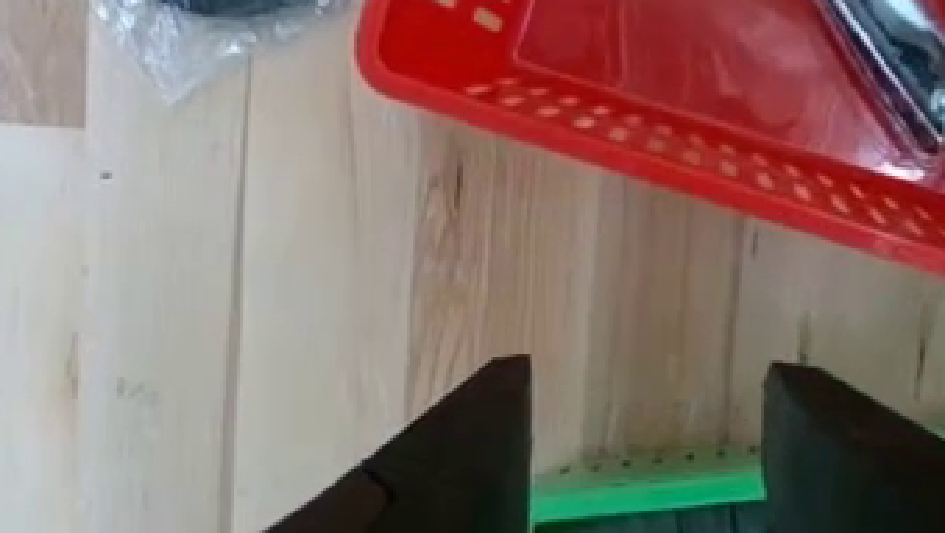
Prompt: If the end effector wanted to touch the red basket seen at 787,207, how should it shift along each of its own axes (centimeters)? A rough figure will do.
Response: Travel 3cm to the right, 1cm up and 5cm forward.

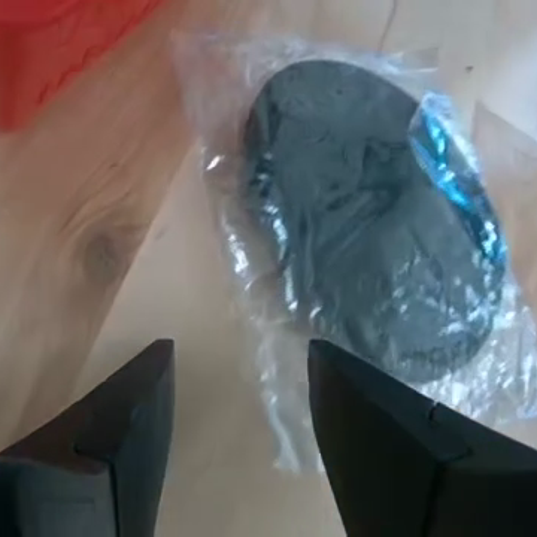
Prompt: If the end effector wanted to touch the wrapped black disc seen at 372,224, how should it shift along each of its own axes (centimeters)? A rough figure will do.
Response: Travel 4cm to the right, 2cm up and 4cm forward.

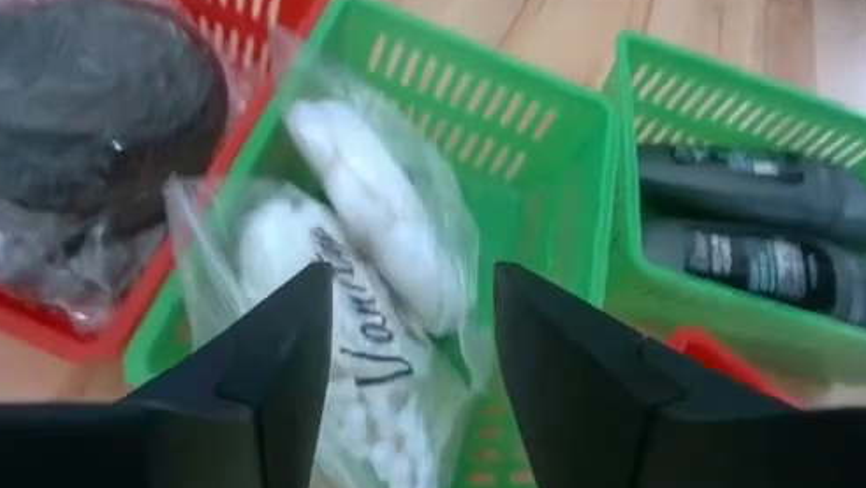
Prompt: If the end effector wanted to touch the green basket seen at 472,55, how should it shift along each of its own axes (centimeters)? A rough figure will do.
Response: Travel 3cm to the right, 3cm up and 12cm forward.

